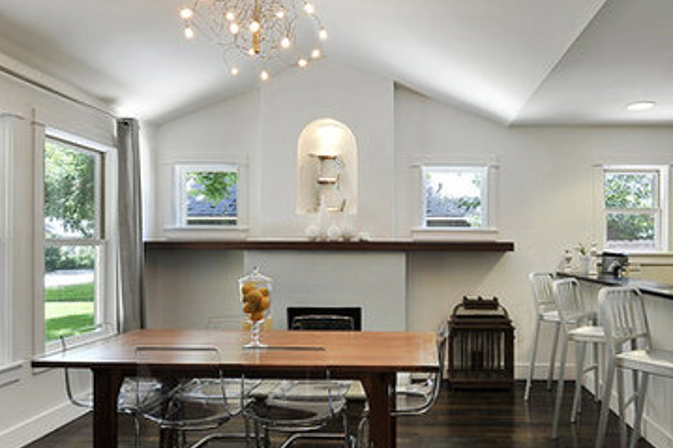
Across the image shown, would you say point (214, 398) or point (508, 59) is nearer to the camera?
point (214, 398)

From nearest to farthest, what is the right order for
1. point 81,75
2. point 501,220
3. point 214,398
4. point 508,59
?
point 214,398, point 508,59, point 81,75, point 501,220

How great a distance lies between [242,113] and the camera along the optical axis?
17.2ft

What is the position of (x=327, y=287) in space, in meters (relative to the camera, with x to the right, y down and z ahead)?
(-0.06, 0.56, 4.75)

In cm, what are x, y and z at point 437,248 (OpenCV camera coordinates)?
(89, 21, 460)

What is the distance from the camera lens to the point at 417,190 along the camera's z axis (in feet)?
16.4

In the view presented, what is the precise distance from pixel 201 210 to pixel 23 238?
1.80m

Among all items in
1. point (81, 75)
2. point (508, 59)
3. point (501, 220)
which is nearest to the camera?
point (508, 59)

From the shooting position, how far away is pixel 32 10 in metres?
3.18

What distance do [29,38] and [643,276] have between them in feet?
16.4

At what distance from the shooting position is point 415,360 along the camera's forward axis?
2422 millimetres

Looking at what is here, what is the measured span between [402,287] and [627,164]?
238 cm

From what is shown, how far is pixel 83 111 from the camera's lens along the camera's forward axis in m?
4.30

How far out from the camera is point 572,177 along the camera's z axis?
15.8 feet

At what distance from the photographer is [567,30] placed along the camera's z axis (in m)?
2.62

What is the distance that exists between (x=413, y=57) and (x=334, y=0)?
29.7 inches

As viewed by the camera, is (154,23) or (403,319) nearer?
(154,23)

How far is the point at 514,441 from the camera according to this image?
3.28m

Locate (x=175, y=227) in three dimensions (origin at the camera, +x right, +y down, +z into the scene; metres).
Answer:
(-1.48, 0.04, 5.27)

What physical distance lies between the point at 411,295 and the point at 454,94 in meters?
1.85

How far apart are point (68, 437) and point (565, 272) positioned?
3.97 m

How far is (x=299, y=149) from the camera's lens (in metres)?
5.01

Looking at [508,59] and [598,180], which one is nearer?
[508,59]
